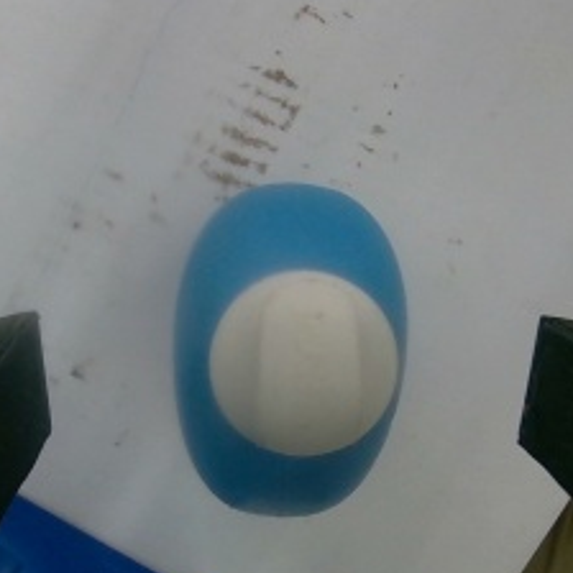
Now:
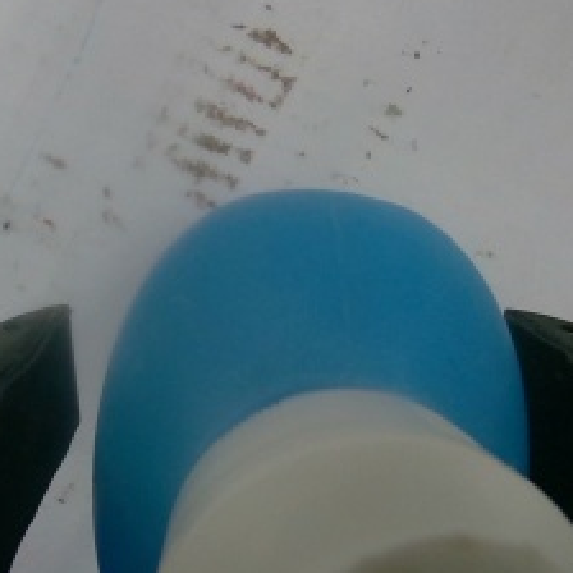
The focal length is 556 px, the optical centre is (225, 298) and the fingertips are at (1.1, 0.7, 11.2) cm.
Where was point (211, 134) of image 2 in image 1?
[234, 151]
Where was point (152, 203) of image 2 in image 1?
[189, 205]
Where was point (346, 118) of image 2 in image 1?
[340, 137]
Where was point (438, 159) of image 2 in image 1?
[415, 167]
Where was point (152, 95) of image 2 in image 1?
[188, 122]
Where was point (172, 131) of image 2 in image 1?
[204, 150]
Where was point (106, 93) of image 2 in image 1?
[152, 121]
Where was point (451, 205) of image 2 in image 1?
[427, 204]
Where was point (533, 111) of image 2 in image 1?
[492, 127]
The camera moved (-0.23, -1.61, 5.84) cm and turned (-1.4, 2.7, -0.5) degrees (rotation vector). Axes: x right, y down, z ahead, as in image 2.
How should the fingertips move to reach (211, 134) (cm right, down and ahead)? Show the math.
Same point in image 1: (234, 151)
Lens distortion: small
With the camera's turn undone = (234, 151) rotated by (1.4, -2.7, 0.5) degrees = (209, 136)
Disparity in x = 209 − 211 = -2 px, too small to triangulate
Estimated depth ≈ 21.5 cm
Right of the camera = (x − centre x) × depth / focal length = (211 − 225) × 21.5 / 556 = -0.5 cm
Down from the camera = (y − centre y) × depth / focal length = (134 − 298) × 21.5 / 556 = -6.3 cm
From the fingertips = (right, down, depth) − fingertips = (-0.5, -6.3, 21.5) − (1.1, 0.7, 11.2) = (-1.6, -7.0, 10.3) cm
If I closed now, would that point be between the fingertips? no
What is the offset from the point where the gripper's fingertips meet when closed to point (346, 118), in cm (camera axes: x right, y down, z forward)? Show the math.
Same point in image 1: (340, 137)
Lens distortion: small
With the camera's turn undone = (340, 137) rotated by (1.4, -2.7, 0.5) degrees = (315, 125)
Disparity in x = 315 − 346 = -31 px
Pixels from centre = 315 − 225 = 90 px
Depth = (focal length × move right − pixels from centre × move ahead) / disparity = (556 × (-0.23) − 90 × 5.84) / (-31) = (-127.88 − 525.6) / (-31) = -653.48 / (-31) = 21.1 cm
Right of the camera = (x − centre x) × depth / focal length = (346 − 225) × 21.1 / 556 = 4.6 cm
Down from the camera = (y − centre y) × depth / focal length = (118 − 298) × 21.1 / 556 = -6.8 cm
From the fingertips = (right, down, depth) − fingertips = (4.6, -6.8, 21.1) − (1.1, 0.7, 11.2) = (3.5, -7.5, 9.9) cm
If I closed now, would that point be between the fingertips? no
